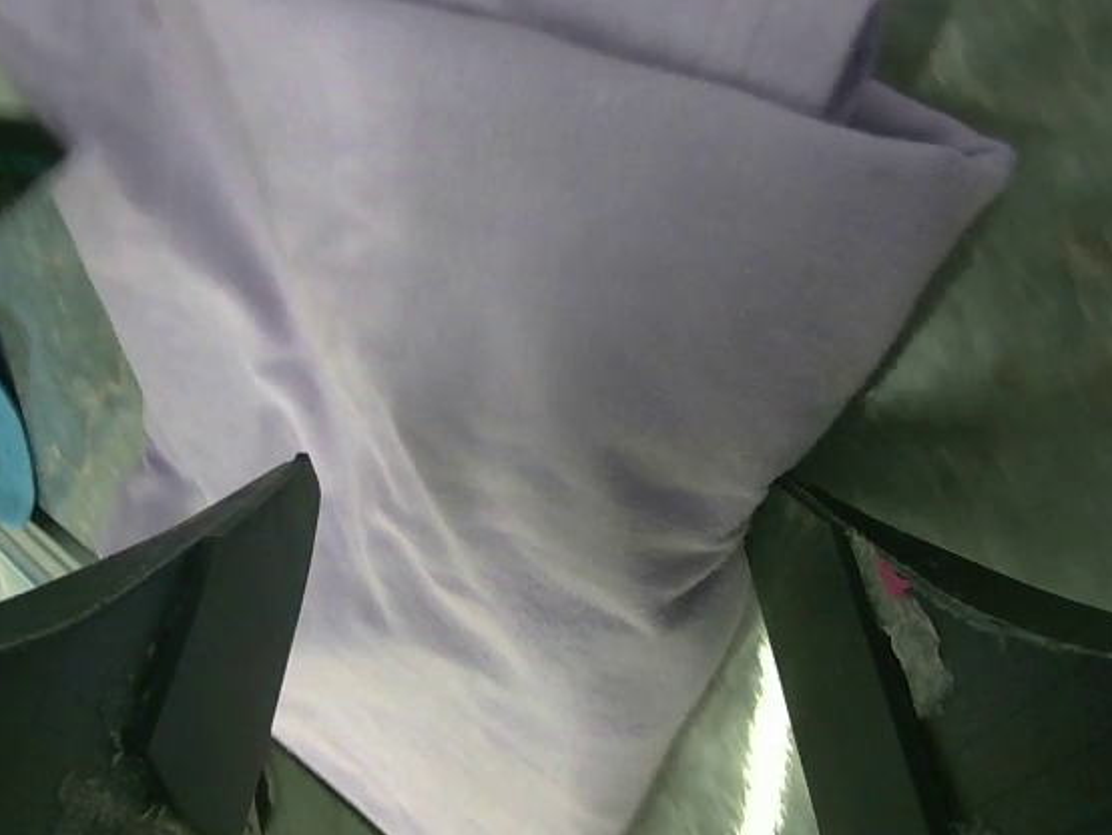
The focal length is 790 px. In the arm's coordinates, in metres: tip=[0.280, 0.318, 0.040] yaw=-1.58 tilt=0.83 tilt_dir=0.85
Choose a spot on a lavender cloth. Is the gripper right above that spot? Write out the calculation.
Lavender cloth: pixel (514, 209)
Spot straight below the gripper: (564, 460)
Gap right in the image ≈ -0.013 m
Gap up in the image ≈ 0.048 m
Image right, in the arm's axes = (cos(yaw), sin(yaw)) = (cos(-1.58), sin(-1.58)) = (-0.009, -1.000)
Image up, in the arm's axes = (-sin(yaw), cos(yaw)) = (1.000, -0.009)
Move = gap right × image right + gap up × image up = -0.013 × (-0.009, -1.000) + 0.048 × (1.000, -0.009) = (0.048, 0.013) m
Target = tip + move = (0.280, 0.318) + (0.048, 0.013) = (0.328, 0.331) m
Length of the move = √(0.048² + 0.013²) = 0.050 m
Lined up (within 0.02 m)? 0.050 ≥ 0.02, so no
